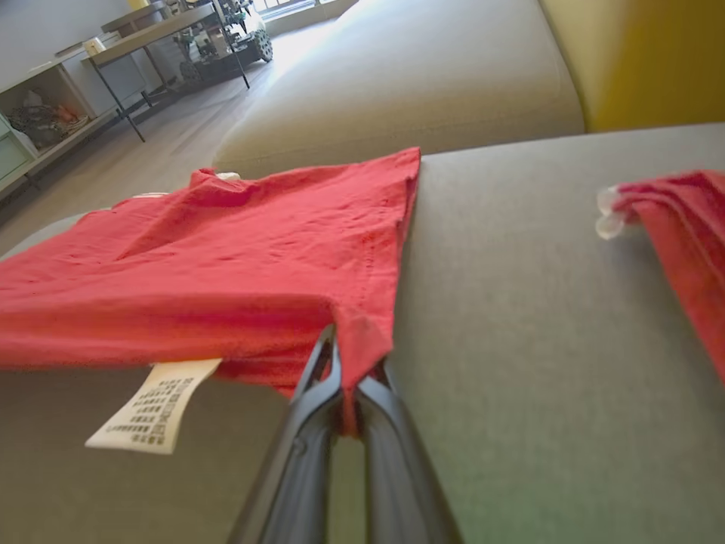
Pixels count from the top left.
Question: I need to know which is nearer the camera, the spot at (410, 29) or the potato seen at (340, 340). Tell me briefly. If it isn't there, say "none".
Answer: none

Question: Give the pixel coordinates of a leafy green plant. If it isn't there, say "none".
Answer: none

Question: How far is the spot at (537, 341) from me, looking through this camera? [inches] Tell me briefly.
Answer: Roughly 6.9 in from the viewpoint.

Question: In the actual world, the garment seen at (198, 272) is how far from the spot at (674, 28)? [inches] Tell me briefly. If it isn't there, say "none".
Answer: Best guess: 17.6 in.

